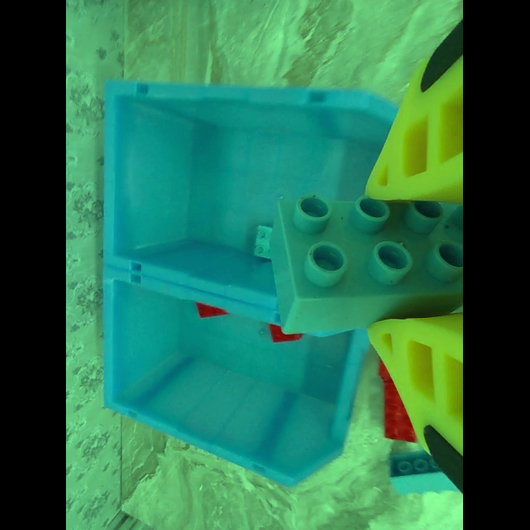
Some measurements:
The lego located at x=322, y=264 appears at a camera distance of 0.079 m.
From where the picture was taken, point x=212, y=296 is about 0.257 m away.
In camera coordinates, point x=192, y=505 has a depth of 0.476 m.
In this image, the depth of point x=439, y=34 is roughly 0.264 m.
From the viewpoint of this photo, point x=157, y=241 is 0.332 m away.
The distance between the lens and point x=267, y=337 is 0.372 m.
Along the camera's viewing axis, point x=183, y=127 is 0.333 m out.
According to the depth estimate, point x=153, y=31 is 0.350 m from the camera.
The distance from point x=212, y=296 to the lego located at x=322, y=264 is 0.188 m.
